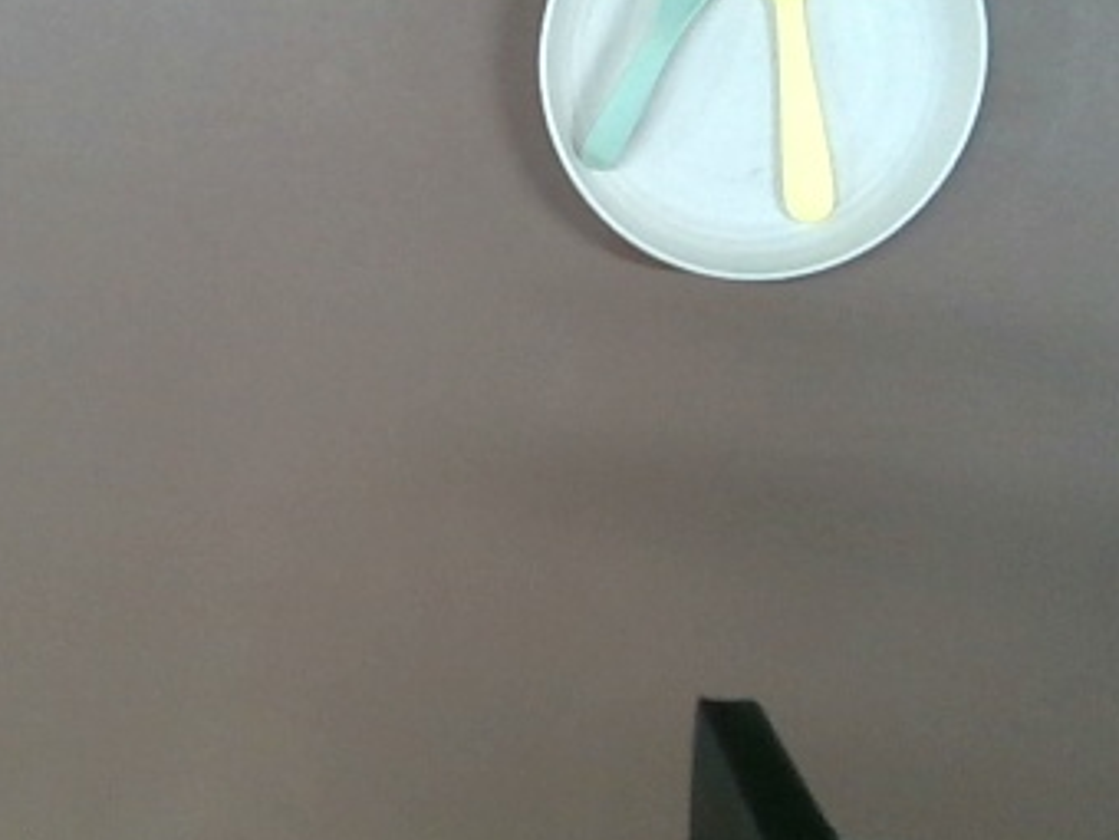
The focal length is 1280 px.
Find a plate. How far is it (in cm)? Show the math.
Location: (896, 8)
Edge pixels: (541, 54), (985, 54)
Size in the image = 985 - 541 = 444 px
Real size ≈ 19.9 cm
Distance from the camera = focal length × real size / size in the image = 1280 × 19.9 / 444 = 57.4 cm
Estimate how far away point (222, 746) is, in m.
0.652
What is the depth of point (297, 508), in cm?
63.0
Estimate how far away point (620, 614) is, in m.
0.635
